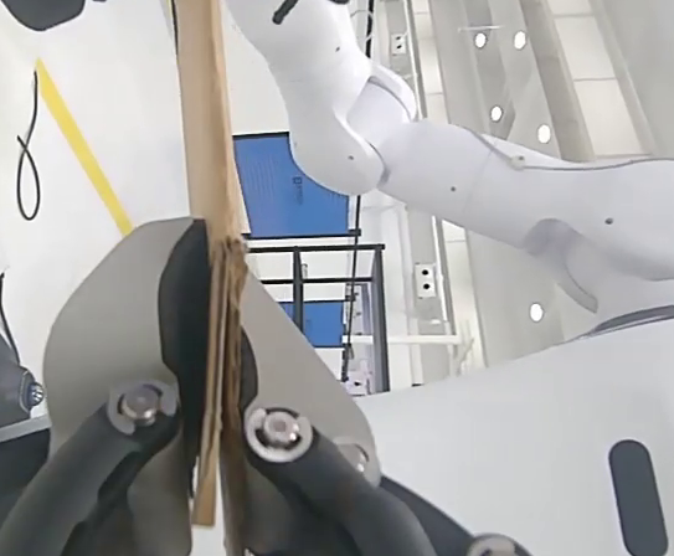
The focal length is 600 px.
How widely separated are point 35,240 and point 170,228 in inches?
68.69

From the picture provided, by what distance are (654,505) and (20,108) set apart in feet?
1.806

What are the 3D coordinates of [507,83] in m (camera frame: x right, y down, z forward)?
(1.589, -1.839, 5.959)

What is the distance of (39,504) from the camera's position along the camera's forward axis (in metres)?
0.070

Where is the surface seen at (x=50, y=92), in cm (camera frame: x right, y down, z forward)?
(-90.3, -59.5, 175.4)

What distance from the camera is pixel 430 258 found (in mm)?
5776

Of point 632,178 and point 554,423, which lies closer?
point 554,423

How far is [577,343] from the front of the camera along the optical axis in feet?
1.591

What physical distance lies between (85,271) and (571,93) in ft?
14.398

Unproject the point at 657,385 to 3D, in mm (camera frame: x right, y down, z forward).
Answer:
(202, 68, 415)

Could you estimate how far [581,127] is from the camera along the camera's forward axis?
506.6cm

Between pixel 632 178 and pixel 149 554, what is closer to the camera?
pixel 149 554

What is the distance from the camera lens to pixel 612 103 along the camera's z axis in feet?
16.746

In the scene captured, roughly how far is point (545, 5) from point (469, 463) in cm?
562.3

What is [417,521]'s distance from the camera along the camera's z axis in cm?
8.0

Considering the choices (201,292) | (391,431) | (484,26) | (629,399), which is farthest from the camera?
(484,26)

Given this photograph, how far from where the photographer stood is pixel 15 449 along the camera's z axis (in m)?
0.721

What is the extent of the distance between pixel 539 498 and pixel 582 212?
0.844 ft

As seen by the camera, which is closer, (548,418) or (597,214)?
(548,418)

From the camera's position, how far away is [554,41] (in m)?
5.256

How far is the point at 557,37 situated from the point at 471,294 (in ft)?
7.440

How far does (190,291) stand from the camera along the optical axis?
0.115 meters

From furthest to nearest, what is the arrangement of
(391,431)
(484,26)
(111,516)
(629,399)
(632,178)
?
1. (484,26)
2. (632,178)
3. (391,431)
4. (629,399)
5. (111,516)
